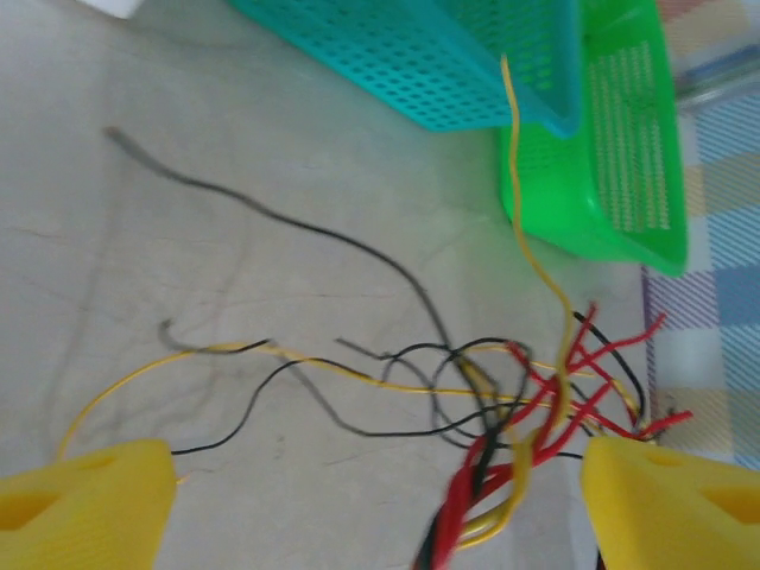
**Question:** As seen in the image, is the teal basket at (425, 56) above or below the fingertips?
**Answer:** Above.

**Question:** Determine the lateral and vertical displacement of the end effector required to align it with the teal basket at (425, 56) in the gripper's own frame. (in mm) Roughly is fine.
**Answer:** 30 mm to the right, then 74 mm up.

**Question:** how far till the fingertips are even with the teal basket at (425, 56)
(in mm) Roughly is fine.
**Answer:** Approx. 227 mm.

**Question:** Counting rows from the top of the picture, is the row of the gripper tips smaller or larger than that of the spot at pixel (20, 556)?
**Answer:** Smaller.

